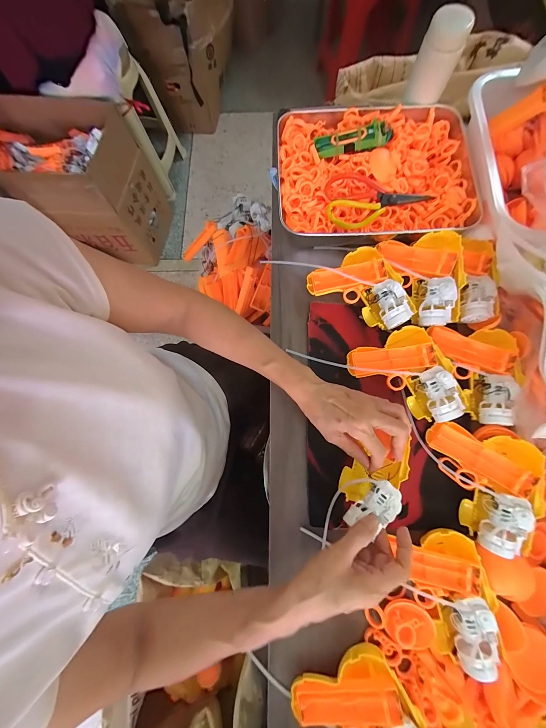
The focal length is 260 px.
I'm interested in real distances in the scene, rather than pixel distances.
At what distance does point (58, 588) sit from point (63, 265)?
0.781 ft

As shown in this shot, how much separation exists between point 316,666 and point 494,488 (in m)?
0.304

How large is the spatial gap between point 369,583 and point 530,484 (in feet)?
0.750

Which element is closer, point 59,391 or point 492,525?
point 59,391

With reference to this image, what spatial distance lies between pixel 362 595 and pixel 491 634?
18.4 cm

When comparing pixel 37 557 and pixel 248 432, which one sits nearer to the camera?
pixel 37 557

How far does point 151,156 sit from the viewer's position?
3.819 ft

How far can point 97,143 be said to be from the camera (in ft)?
2.717

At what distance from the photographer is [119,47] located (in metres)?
0.911

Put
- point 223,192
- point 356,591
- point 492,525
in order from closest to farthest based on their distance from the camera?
1. point 356,591
2. point 492,525
3. point 223,192

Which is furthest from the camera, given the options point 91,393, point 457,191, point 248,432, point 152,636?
point 248,432

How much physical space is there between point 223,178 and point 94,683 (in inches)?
68.36

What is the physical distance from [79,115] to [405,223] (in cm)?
119.5

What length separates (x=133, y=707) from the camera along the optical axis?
501 mm

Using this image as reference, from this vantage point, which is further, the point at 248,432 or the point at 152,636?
the point at 248,432

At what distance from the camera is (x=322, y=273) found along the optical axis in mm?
404

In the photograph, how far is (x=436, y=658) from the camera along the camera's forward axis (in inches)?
11.98

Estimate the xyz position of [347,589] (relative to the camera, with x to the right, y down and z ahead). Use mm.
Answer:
(70, 212, 244)

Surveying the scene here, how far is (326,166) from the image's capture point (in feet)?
1.389

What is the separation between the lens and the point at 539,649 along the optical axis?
29.1cm

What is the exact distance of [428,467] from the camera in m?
0.377

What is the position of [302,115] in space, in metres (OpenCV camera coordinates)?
(0.051, -0.427, 0.445)

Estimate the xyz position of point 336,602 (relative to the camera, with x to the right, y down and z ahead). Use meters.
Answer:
(0.060, 0.226, 0.245)
